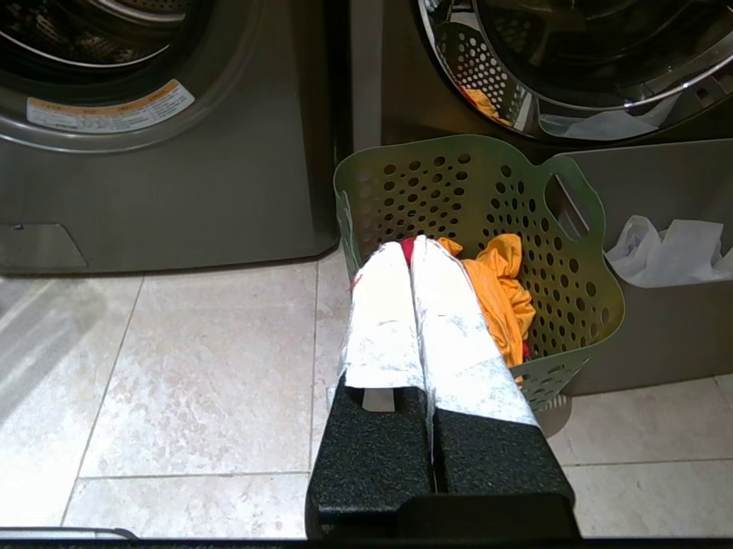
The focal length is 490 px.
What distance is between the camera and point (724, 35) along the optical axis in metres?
0.65

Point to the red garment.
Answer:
(407, 242)

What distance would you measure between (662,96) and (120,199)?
0.84 m

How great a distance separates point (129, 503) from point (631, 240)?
0.89 metres

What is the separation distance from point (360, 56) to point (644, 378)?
2.183ft

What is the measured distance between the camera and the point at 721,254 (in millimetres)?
810

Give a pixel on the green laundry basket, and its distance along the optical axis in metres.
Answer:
[565, 305], 0.650 metres

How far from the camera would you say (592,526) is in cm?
68.5

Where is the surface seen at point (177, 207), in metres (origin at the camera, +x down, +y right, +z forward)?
(-0.115, -0.321, 0.837)

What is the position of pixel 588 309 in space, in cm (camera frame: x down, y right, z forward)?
(4.2, 27.2, 60.3)

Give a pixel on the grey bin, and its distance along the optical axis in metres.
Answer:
(702, 327), 0.672 metres

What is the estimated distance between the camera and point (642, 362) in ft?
2.43

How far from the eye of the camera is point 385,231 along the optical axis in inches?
32.44

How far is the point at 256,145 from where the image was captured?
0.77m

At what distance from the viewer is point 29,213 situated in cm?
82.1

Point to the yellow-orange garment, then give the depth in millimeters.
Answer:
(499, 290), 719 millimeters

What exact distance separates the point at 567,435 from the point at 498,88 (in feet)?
1.77

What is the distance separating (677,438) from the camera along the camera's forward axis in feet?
2.56
